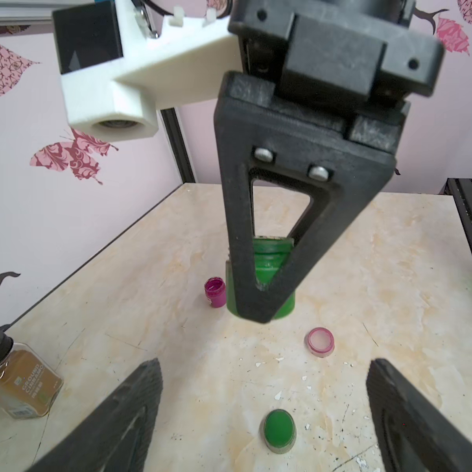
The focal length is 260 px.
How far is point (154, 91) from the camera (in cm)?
12.1
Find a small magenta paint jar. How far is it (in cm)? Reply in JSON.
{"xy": [214, 286], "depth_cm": 41.8}
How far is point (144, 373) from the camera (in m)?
0.085
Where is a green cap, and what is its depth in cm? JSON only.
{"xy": [279, 433], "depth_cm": 26.2}
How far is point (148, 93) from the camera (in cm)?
12.1
